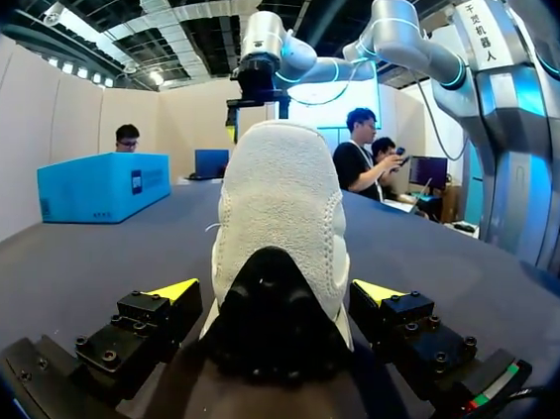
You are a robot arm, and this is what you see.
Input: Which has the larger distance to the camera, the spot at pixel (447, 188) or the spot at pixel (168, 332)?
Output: The spot at pixel (447, 188).
